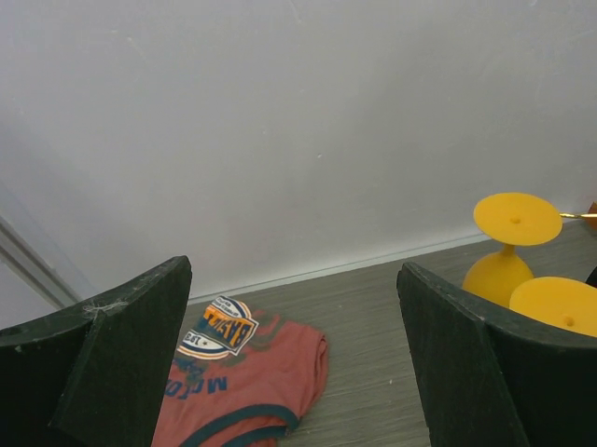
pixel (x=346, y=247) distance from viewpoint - 66 cm.
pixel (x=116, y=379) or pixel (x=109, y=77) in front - Pixel (x=116, y=379).
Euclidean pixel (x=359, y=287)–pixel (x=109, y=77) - 48 cm.
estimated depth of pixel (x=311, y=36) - 43 cm.
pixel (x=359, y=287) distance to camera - 63 cm.
